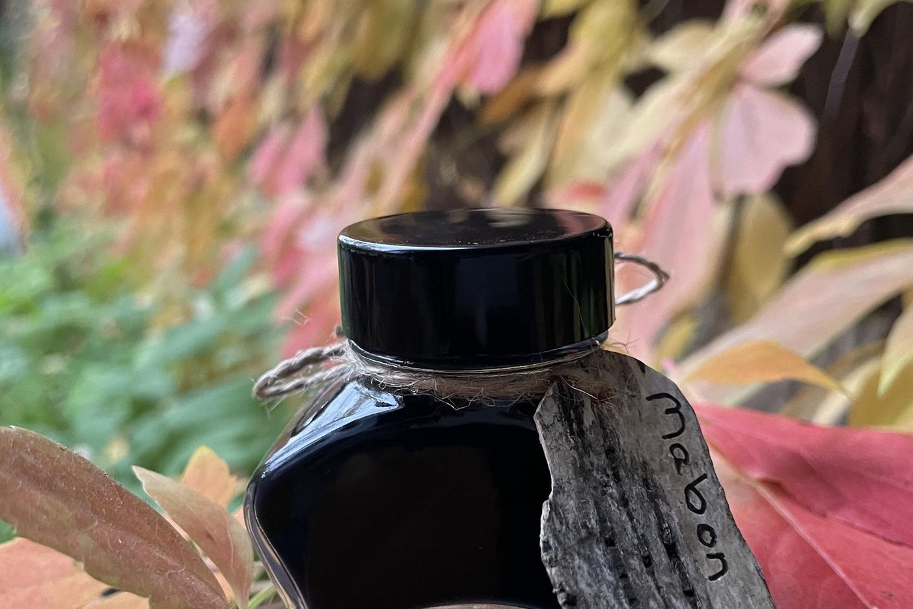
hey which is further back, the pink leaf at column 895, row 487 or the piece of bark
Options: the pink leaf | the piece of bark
the pink leaf
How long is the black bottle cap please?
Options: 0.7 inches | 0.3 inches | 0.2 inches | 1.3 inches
1.3 inches
